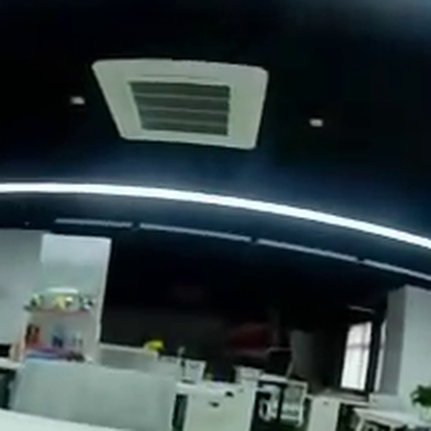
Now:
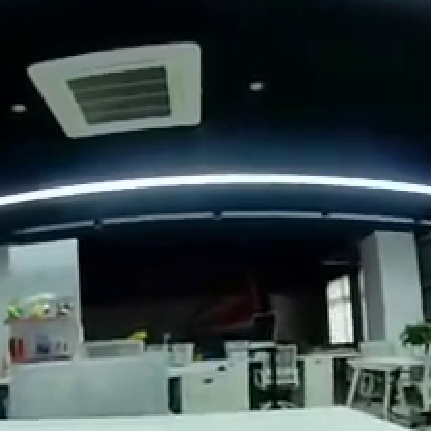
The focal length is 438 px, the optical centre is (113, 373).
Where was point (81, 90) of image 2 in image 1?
[142, 94]
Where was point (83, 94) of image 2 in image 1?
[144, 98]
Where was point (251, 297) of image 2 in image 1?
[272, 328]
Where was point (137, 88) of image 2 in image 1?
[199, 102]
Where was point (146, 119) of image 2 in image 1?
[201, 134]
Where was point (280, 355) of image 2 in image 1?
[290, 390]
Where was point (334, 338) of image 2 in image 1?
[346, 383]
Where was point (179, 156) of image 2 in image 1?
[227, 176]
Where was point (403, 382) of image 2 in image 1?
out of view
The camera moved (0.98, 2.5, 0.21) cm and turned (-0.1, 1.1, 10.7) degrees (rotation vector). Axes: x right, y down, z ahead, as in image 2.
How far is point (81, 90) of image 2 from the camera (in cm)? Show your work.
Same point in image 1: (142, 94)
Lens distortion: too large to triangulate
Depth by eye ≈ 216.6 cm
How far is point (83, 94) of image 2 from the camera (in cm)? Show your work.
Same point in image 1: (144, 98)
Lens distortion: too large to triangulate
Depth by eye ≈ 220.6 cm
